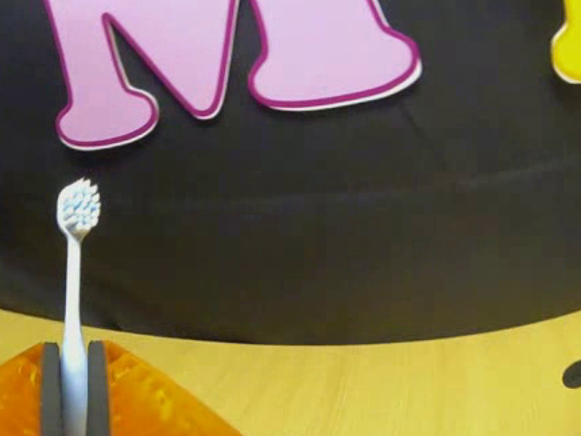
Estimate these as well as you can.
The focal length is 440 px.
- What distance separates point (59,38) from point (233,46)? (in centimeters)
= 17.7
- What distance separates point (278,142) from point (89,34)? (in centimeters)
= 21.0
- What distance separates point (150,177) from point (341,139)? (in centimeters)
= 19.0
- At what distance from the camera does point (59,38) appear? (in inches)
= 13.5
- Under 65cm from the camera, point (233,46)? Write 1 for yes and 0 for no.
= 1
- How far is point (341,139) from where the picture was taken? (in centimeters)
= 36.9
